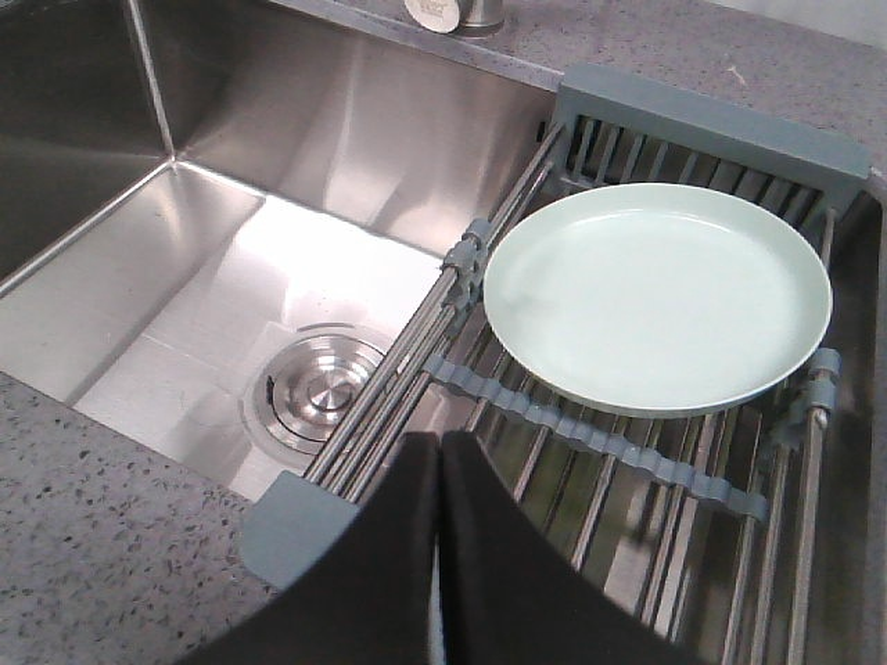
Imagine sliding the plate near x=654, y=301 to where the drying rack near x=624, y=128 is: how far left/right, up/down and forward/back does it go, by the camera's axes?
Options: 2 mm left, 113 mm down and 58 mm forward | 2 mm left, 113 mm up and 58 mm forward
2 mm left, 113 mm up and 58 mm forward
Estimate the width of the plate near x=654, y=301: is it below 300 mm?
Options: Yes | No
Yes
